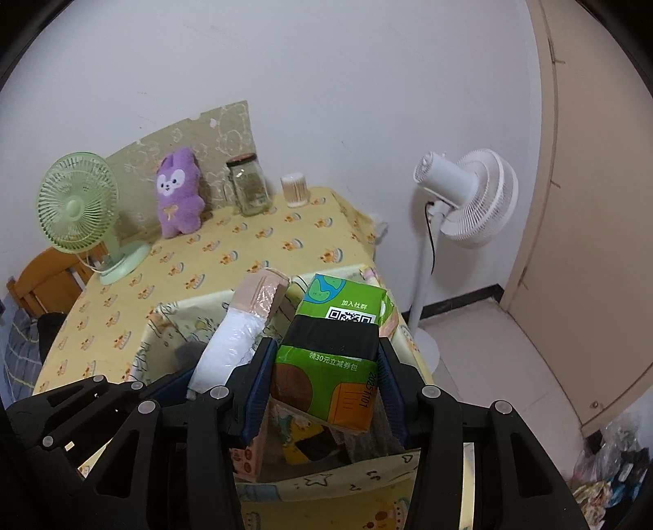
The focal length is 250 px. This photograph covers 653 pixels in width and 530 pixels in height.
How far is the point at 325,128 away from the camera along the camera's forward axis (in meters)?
0.570

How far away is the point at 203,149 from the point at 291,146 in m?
0.234

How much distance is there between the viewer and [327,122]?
56.0 centimetres

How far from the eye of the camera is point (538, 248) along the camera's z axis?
781 millimetres

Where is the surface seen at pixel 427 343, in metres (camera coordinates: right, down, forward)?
(0.459, 0.281, 1.031)

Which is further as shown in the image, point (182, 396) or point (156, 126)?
point (156, 126)

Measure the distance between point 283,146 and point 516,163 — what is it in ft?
2.868

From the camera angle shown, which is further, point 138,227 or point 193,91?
point 138,227

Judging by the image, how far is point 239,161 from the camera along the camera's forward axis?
47.9cm

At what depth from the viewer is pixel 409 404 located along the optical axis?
7.1 centimetres

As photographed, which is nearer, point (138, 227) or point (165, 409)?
point (165, 409)

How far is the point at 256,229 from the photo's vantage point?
0.501 m

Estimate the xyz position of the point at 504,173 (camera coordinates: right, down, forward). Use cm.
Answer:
(42.3, -25.4, 44.0)

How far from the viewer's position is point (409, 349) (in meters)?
0.135

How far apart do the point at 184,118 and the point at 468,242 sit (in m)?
0.797

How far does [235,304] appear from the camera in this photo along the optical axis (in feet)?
0.459

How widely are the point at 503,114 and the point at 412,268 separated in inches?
27.93

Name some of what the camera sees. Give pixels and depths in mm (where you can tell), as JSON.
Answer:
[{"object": "beige door", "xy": [591, 203]}, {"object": "green tissue pack", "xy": [330, 359], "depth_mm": 105}, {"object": "wooden chair", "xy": [44, 281]}, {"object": "white floor fan", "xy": [461, 200], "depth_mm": 549}]
